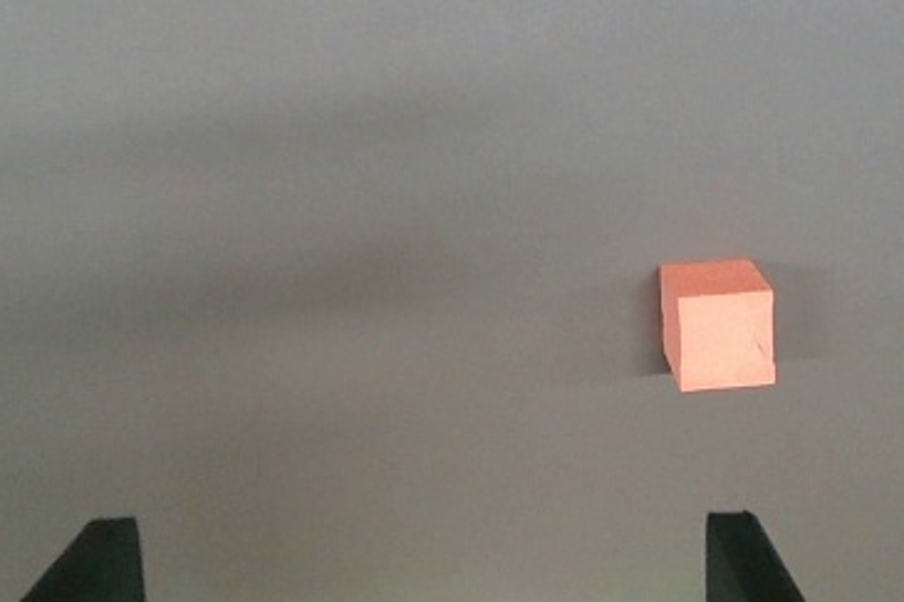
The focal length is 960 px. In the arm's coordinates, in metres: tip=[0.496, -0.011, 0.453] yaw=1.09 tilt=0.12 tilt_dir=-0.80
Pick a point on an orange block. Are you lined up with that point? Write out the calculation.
Orange block: pixel (717, 301)
Going straight down, the gripper lands at: (491, 106)
Gap right in the picture ≈ 0.137 m
Gap up in the picture ≈ -0.112 m
Picture right, in the arm's axes = (cos(yaw), sin(yaw)) = (cos(1.09), sin(1.09)) = (0.462, 0.887)
Picture up, in the arm's axes = (-sin(yaw), cos(yaw)) = (-0.887, 0.462)
Move = gap right * picture right + gap up * picture up = 0.137 * (0.462, 0.887) + (-0.112) * (-0.887, 0.462) = (0.163, 0.070) m
Goal = tip + move = (0.496, -0.011) + (0.163, 0.070) = (0.659, 0.059) m
Length of the move = sqrt(0.163^2 + 0.070^2) = 0.177 m
Lined up (within 0.02 m)? 0.177 >= 0.02, so no
